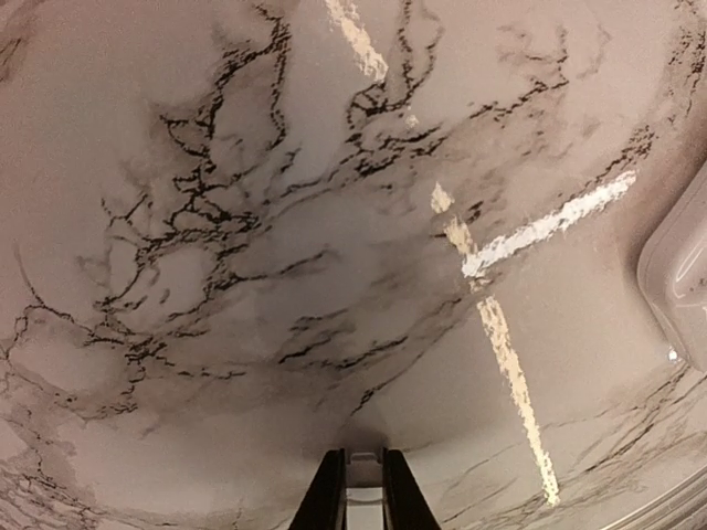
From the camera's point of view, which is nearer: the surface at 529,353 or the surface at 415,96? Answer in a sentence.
The surface at 415,96 is in front.
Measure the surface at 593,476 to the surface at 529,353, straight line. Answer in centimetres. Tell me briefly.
Roughly 7.7cm.
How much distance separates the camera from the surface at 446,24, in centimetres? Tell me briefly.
Roughly 5.7cm.
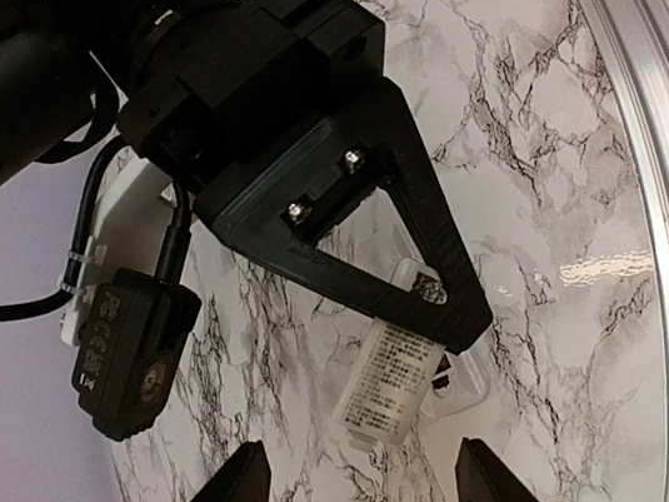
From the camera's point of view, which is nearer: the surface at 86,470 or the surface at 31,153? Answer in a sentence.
The surface at 31,153 is in front.
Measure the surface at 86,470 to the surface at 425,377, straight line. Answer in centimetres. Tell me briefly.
Roughly 69.3cm.
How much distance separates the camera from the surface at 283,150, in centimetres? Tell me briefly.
Roughly 10.9cm.
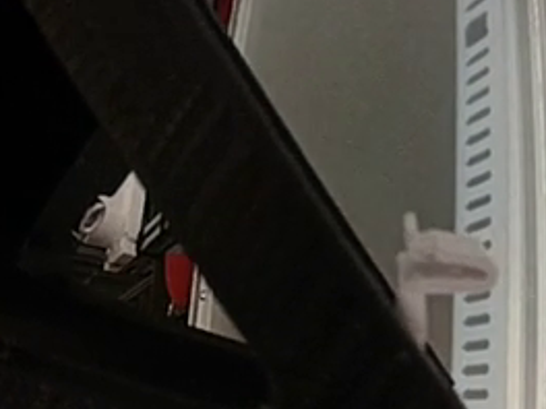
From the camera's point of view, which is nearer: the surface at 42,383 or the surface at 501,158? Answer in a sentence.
The surface at 42,383 is in front.
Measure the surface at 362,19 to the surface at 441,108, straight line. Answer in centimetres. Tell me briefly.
Roughly 14.4cm.
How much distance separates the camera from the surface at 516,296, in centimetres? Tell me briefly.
Roughly 27.9cm.
